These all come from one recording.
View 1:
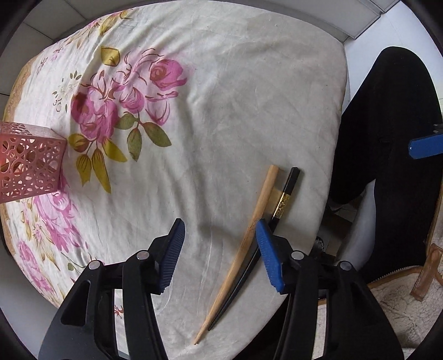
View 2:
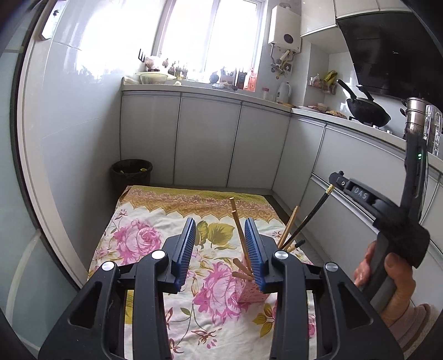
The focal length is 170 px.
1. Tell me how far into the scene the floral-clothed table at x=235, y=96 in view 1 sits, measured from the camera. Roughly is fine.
The distance from the camera to the floral-clothed table at x=235, y=96 in view 1 comes out to 123 millimetres.
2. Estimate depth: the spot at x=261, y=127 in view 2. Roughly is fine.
The z-distance from the camera to the spot at x=261, y=127 in view 2 is 1166 millimetres.
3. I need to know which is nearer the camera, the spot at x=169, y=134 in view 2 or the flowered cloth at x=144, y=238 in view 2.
Comparing how far the spot at x=169, y=134 in view 2 and the flowered cloth at x=144, y=238 in view 2 are from the camera, the nearer is the flowered cloth at x=144, y=238 in view 2.
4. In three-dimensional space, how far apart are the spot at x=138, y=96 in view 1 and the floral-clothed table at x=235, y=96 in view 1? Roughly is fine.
Taking depth into account, the spot at x=138, y=96 in view 1 and the floral-clothed table at x=235, y=96 in view 1 are 86 millimetres apart.
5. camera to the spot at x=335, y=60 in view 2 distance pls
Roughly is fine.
In camera coordinates, the spot at x=335, y=60 in view 2 has a depth of 1110 millimetres.
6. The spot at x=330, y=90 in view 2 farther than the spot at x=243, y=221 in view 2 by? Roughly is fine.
The offset in depth of the spot at x=330, y=90 in view 2 relative to the spot at x=243, y=221 in view 2 is 623 millimetres.
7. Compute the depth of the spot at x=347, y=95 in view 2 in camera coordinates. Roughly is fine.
The spot at x=347, y=95 in view 2 appears at a camera distance of 1081 millimetres.
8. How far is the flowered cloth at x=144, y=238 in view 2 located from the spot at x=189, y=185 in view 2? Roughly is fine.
distance from the flowered cloth at x=144, y=238 in view 2 to the spot at x=189, y=185 in view 2 is roughly 825 millimetres
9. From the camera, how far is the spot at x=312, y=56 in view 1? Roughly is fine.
The estimated depth of the spot at x=312, y=56 in view 1 from the camera is 114 millimetres.
